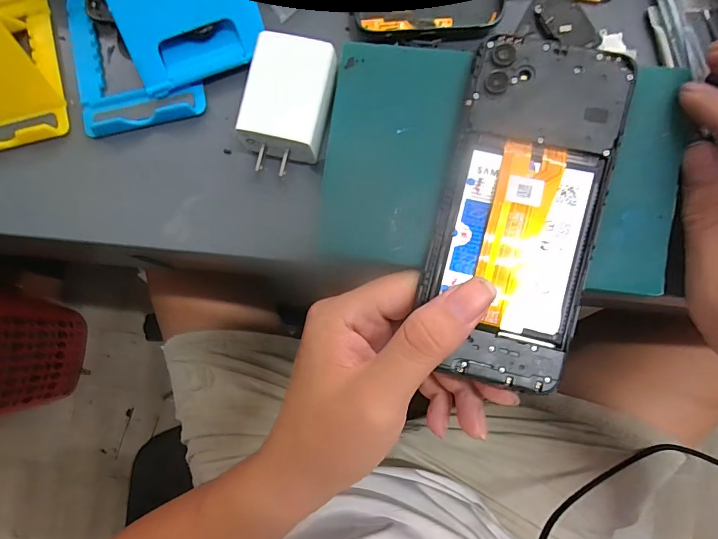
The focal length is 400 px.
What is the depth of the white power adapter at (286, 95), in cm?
20.6
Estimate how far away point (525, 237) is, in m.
0.18
